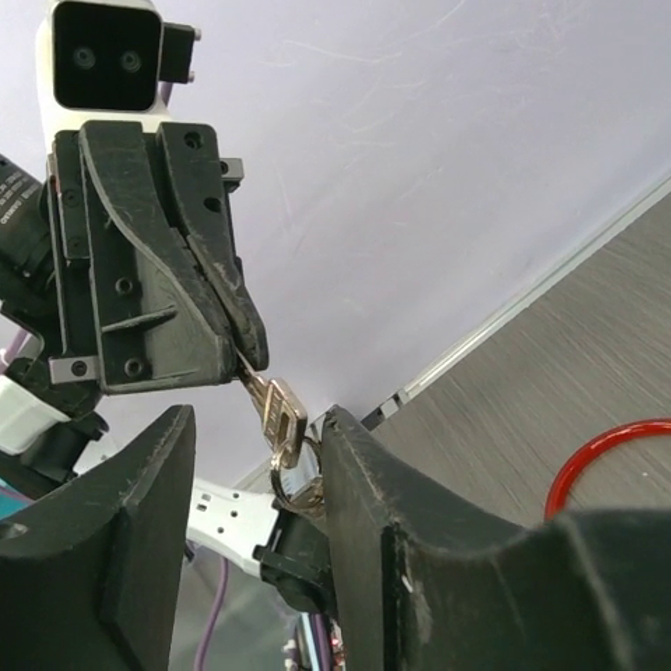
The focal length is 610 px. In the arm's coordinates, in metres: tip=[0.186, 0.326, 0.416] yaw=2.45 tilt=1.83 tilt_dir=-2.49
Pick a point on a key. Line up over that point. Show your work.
Key: pixel (276, 401)
Going straight down, the gripper lands at: (256, 418)
Error right in the image ~ 0.009 m
Error up in the image ~ -0.003 m
Image right, in the arm's axes = (cos(yaw), sin(yaw)) = (cos(2.45), sin(2.45)) = (-0.770, 0.638)
Image up, in the arm's axes = (-sin(yaw), cos(yaw)) = (-0.638, -0.770)
Move = error right * image right + error up * image up = 0.009 * (-0.770, 0.638) + (-0.003) * (-0.638, -0.770) = (-0.005, 0.008) m
New position = tip + move = (0.186, 0.326) + (-0.005, 0.008) = (0.181, 0.334) m
Length of the move = sqrt((-0.005)**2 + 0.008**2) = 0.009 m
Lined up before the move (within 0.02 m)? 0.009 < 0.02, so yes
